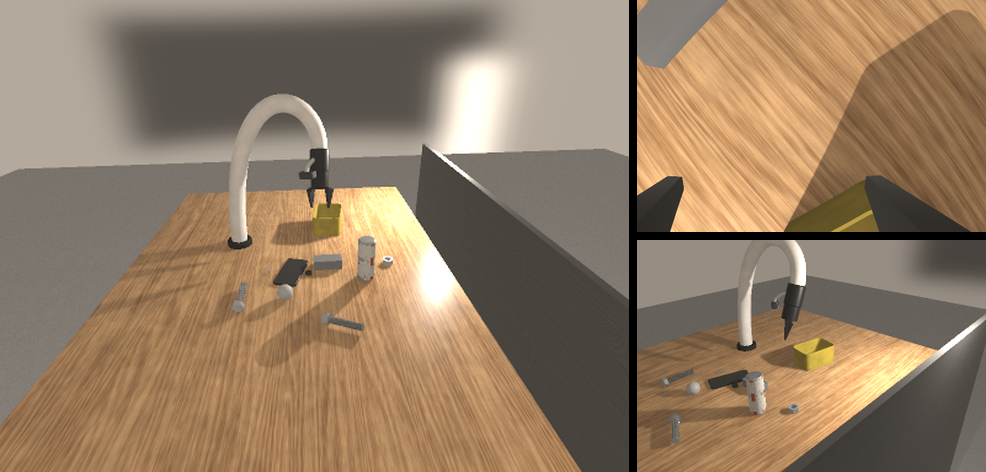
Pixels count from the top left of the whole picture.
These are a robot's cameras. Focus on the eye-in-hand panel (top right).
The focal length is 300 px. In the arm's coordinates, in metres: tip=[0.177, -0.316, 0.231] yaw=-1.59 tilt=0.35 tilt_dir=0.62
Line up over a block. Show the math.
Block: pixel (673, 16)
Where the gripper would land: (809, 142)
Gap right in the picture ≈ -0.112 m
Gap up in the picture ≈ 0.109 m
Picture right, in the arm's axes = (cos(yaw), sin(yaw)) = (cos(-1.59), sin(-1.59)) = (-0.019, -1.000)
Picture up, in the arm's axes = (-sin(yaw), cos(yaw)) = (1.000, -0.019)
Move = gap right × picture right + gap up × picture up = -0.112 × (-0.019, -1.000) + 0.109 × (1.000, -0.019) = (0.111, 0.110) m
New position = tip + move = (0.177, -0.316) + (0.111, 0.110) = (0.288, -0.206) m
Distance to move = √(0.111² + 0.110²) = 0.156 m
Already lined up (within 0.02 m)? 0.156 ≥ 0.02, so no
